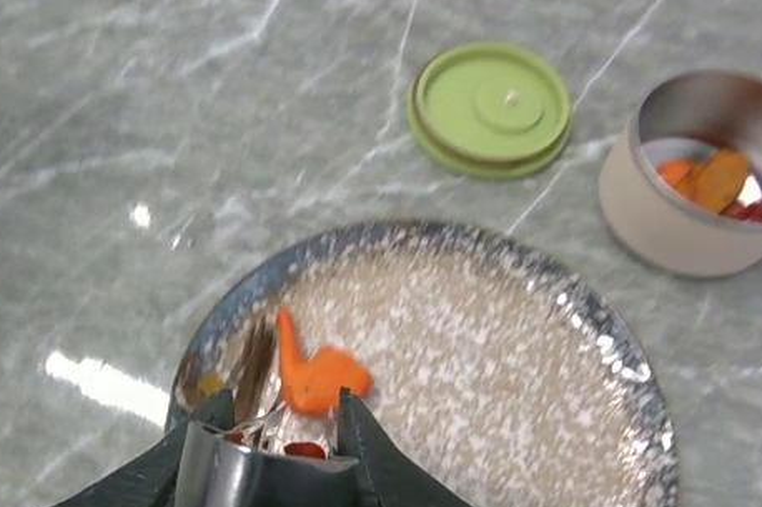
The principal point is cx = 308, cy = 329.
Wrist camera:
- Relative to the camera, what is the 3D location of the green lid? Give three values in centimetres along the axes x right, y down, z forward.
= 12.6, -15.6, 45.2
